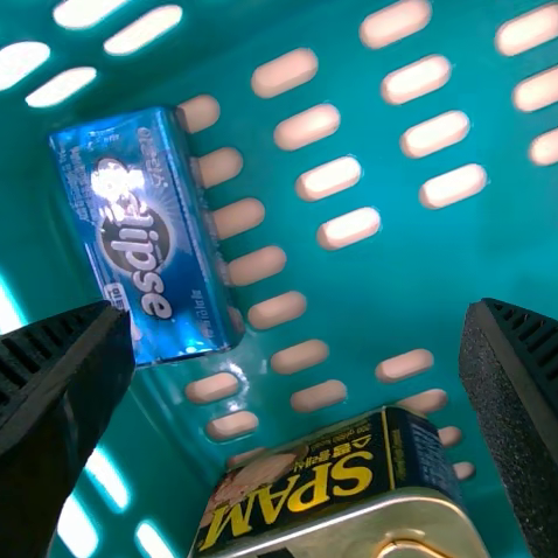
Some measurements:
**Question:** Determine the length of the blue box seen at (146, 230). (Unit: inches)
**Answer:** It comes to about 3.0 in.

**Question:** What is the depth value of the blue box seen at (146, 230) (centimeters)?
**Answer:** The camera is 13.8 cm from the blue box seen at (146, 230).

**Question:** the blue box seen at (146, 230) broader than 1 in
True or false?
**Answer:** True.

